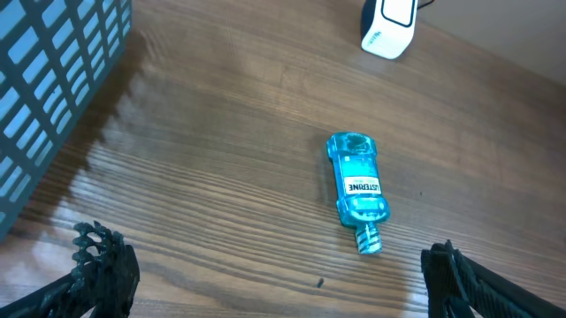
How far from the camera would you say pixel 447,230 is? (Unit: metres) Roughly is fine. ~0.47 metres.
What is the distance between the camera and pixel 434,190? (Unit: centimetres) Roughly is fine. ~49 centimetres.
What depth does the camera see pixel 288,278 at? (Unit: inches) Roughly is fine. ~14 inches.
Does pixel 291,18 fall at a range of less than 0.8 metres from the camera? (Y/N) Y.
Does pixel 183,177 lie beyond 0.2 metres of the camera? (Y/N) Y.
